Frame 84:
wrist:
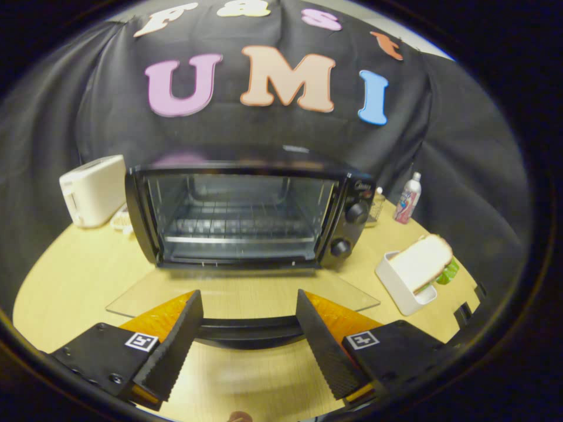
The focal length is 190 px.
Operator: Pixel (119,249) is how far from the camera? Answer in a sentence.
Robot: The scene depth at pixel (119,249) is 28.4 centimetres.
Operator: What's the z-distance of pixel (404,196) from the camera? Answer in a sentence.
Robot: The distance from the camera to pixel (404,196) is 56.7 centimetres.
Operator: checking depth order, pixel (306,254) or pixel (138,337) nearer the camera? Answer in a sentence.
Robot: The nearer to the camera, of pixel (306,254) and pixel (138,337), is pixel (138,337).
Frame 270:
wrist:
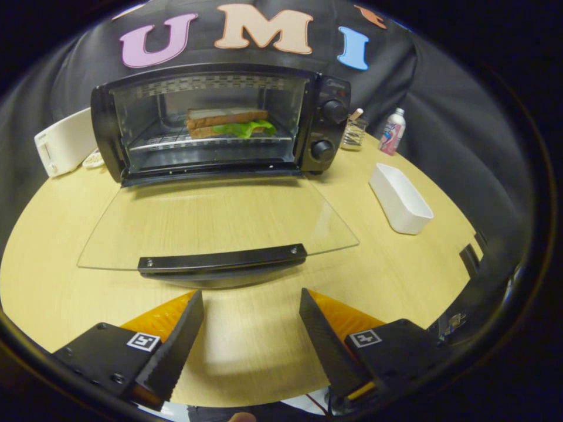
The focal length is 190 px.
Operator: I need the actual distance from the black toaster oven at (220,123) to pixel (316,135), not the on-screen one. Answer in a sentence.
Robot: The black toaster oven at (220,123) and pixel (316,135) are 13.4 centimetres apart.
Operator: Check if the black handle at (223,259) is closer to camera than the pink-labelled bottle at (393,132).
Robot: Yes.
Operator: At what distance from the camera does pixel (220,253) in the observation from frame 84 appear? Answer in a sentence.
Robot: Looking through the camera, pixel (220,253) in the observation from frame 84 is about 26.7 centimetres away.
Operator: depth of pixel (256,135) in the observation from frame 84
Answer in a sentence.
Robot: Pixel (256,135) in the observation from frame 84 sits 64.6 centimetres from the camera.
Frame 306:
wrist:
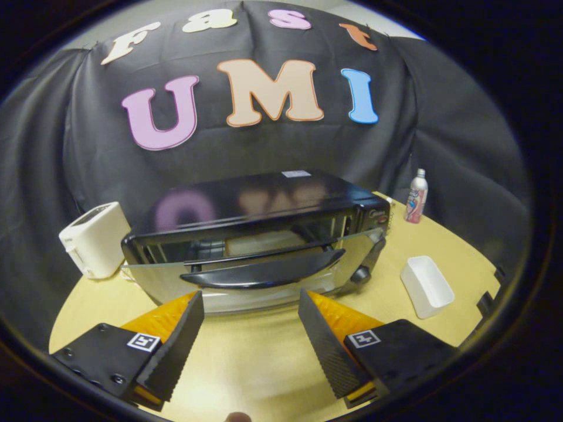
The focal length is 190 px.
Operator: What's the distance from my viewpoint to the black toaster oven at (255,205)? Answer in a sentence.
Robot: Measured from the camera, the black toaster oven at (255,205) is 22.6 centimetres away.
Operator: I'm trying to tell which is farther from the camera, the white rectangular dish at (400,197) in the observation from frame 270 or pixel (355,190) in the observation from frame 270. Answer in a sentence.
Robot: Seen from the camera, of the white rectangular dish at (400,197) in the observation from frame 270 and pixel (355,190) in the observation from frame 270 the further one is pixel (355,190) in the observation from frame 270.
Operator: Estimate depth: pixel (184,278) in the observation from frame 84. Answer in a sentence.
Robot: Pixel (184,278) in the observation from frame 84 is at a depth of 26.2 centimetres.
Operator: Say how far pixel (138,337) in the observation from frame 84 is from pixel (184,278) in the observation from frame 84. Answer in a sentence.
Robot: The distance separating pixel (138,337) in the observation from frame 84 and pixel (184,278) in the observation from frame 84 is roughly 24.0 centimetres.
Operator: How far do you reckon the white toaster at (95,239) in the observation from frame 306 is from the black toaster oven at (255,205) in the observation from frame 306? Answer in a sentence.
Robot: From the white toaster at (95,239) in the observation from frame 306 to the black toaster oven at (255,205) in the observation from frame 306 it is 37.8 centimetres.
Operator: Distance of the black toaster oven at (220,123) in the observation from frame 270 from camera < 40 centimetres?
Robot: Yes.
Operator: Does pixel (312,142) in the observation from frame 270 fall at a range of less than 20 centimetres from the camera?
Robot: No.
